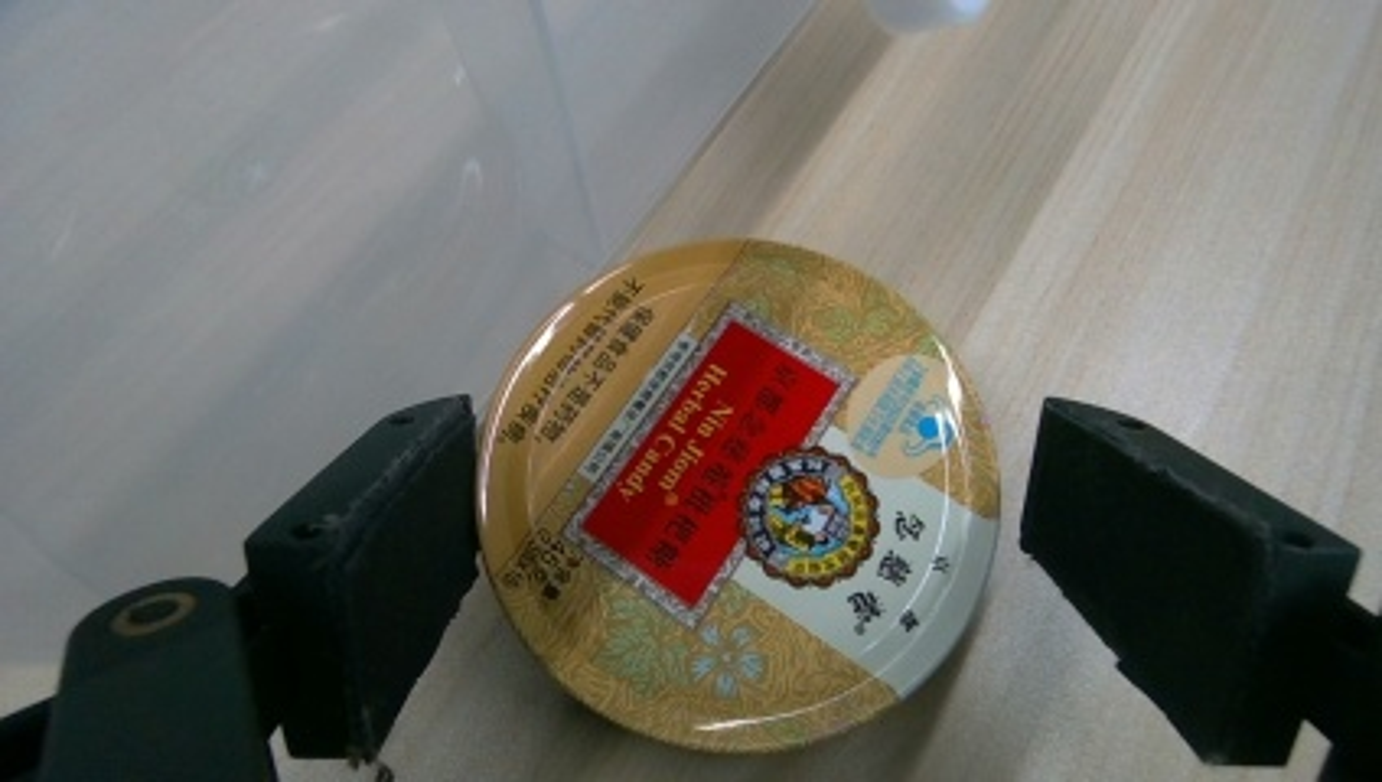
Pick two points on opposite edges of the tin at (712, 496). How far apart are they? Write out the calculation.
Actual size ≈ 6.8 cm
Edges: (480, 496), (999, 496)
Size in the image = 999 - 480 = 519 px
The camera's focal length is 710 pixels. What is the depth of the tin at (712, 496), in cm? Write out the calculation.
Depth = focal length × actual size / size in the image = 710 × 6.8 / 519 = 9.3 cm
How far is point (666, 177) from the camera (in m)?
0.140
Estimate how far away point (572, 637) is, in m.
0.088
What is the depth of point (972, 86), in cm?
14.6
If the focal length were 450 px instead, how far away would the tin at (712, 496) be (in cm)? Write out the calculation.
Depth = focal length × actual size / size in the image = 450 × 6.8 / 519 = 5.9 cm
